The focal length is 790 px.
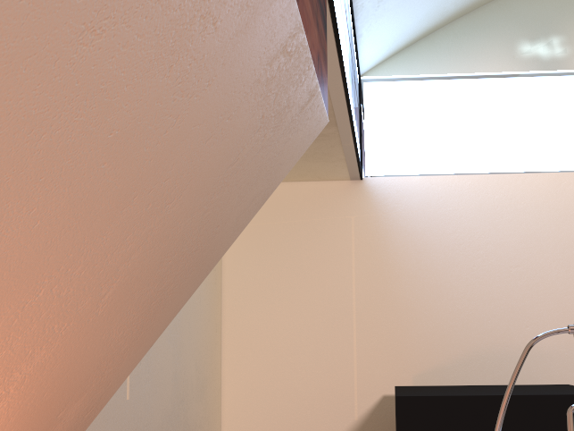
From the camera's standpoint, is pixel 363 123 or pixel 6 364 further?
pixel 363 123

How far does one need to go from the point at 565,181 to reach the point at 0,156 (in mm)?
3907

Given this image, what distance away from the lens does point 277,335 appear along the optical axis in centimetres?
439

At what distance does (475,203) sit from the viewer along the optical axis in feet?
14.4

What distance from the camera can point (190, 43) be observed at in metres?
1.13

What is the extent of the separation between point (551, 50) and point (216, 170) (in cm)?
350

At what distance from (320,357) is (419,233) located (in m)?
0.88

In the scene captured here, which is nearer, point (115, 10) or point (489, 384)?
point (115, 10)

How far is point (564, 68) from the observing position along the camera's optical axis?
4482 mm

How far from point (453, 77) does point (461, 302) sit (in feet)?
4.29

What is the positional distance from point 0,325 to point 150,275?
0.46 m

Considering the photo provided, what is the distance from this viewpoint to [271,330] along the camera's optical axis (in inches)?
173

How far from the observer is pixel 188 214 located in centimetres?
158

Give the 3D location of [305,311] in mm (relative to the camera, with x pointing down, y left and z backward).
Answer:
(535, -105, -4388)

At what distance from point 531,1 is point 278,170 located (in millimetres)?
3234

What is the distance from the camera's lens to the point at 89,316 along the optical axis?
148 cm

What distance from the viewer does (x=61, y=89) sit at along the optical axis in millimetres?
933

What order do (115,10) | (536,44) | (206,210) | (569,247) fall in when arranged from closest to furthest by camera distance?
(115,10) → (206,210) → (569,247) → (536,44)

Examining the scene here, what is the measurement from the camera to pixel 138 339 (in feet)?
6.09

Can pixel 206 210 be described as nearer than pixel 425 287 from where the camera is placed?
Yes

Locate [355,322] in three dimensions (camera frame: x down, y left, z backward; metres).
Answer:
(0.59, -0.38, -4.34)

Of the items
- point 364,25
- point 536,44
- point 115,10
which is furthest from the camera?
point 536,44

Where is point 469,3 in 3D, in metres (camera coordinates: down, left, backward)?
(-1.20, -1.03, -4.49)
